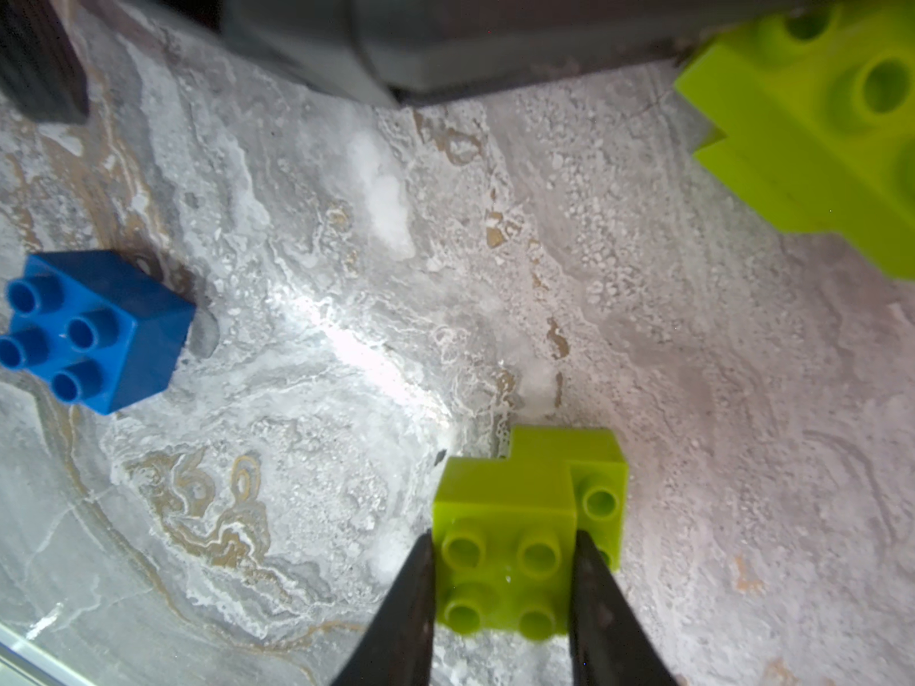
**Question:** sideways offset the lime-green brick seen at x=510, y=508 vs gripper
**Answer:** Looks like 0.2 centimeters right.

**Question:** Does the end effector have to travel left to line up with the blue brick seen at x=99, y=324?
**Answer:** Yes

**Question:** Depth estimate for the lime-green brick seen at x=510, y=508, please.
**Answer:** Its depth is about 8.4 centimeters.

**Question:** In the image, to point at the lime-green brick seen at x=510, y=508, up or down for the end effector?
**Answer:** Looks like up.

